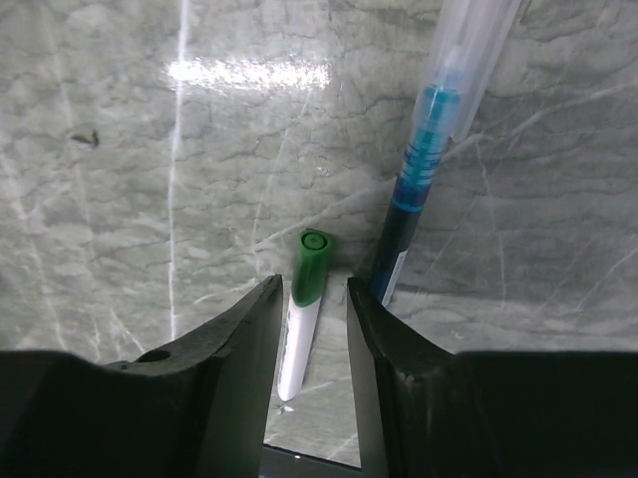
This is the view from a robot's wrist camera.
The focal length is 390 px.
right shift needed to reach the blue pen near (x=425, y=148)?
yes

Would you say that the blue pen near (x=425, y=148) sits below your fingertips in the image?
no

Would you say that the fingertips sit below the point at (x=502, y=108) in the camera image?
yes

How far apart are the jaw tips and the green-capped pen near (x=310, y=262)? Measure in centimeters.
1.5

